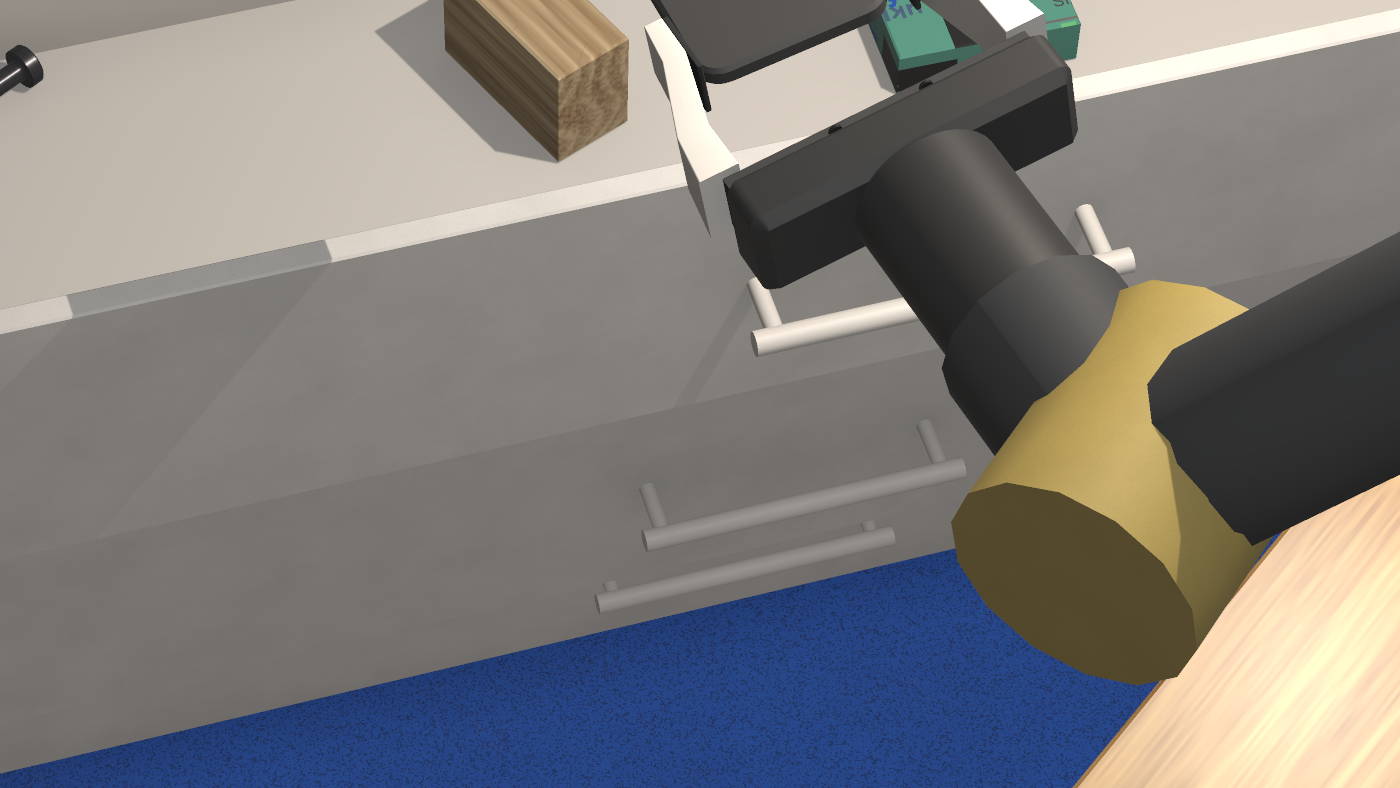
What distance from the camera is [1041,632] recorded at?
136.5 centimetres

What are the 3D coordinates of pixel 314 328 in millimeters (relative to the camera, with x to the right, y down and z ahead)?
(-153, -26, 1751)

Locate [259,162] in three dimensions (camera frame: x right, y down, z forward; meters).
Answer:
(-0.193, -0.102, 1.939)

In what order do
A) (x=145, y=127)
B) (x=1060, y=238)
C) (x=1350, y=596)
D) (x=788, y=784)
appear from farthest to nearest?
(x=788, y=784) → (x=145, y=127) → (x=1350, y=596) → (x=1060, y=238)

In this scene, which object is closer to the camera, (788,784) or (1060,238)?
(1060,238)

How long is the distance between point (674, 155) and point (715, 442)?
23.6 centimetres

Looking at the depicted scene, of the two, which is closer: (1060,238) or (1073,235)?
(1060,238)

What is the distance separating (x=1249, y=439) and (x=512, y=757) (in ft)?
3.638

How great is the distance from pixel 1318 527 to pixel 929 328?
0.691 ft

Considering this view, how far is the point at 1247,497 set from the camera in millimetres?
1314

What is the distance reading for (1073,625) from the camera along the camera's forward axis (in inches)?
53.25

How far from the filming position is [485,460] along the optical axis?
210.1cm

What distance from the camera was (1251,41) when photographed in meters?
1.801

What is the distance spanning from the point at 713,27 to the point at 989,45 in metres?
0.093

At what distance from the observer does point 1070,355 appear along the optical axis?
1.354 meters

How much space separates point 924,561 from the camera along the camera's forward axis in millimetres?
2449

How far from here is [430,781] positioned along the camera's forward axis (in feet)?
7.729

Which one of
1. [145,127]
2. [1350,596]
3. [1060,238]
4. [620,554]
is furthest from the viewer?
[620,554]

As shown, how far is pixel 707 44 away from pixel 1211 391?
26.1cm

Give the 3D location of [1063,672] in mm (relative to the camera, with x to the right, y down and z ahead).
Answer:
(198, 152, 2408)

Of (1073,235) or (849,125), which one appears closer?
(849,125)

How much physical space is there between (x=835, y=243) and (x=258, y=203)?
538 mm

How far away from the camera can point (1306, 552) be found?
1.541 meters
